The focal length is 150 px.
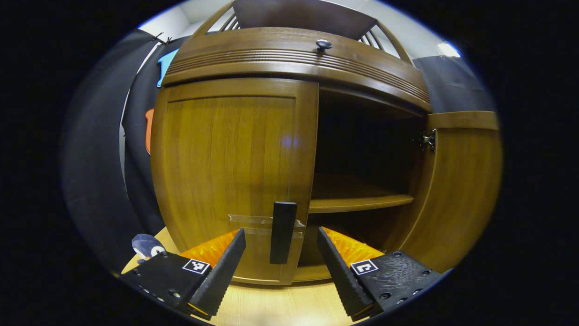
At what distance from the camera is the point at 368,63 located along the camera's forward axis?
7.32 inches

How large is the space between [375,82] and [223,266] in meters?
0.324

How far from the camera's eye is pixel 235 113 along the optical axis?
185 millimetres

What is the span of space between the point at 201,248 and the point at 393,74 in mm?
398

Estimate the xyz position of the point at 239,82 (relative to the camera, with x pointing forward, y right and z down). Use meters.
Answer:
(0.174, -0.069, -0.129)

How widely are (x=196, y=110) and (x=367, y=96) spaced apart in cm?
26.9

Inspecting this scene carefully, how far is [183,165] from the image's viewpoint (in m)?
0.188

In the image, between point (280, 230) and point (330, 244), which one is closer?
point (330, 244)

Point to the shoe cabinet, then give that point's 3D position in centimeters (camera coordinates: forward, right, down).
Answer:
(292,65), at (17.4, 0.6, -15.9)

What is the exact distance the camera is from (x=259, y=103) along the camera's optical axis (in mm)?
186

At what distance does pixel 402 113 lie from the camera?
9.13 inches

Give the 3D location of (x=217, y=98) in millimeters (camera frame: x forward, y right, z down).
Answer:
(175, -100, -103)

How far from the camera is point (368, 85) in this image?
188 mm

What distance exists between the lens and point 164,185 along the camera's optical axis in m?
0.188

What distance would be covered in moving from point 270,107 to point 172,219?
0.938 ft

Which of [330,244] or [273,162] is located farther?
[273,162]

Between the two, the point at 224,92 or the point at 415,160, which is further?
the point at 415,160

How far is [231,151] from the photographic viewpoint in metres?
0.196
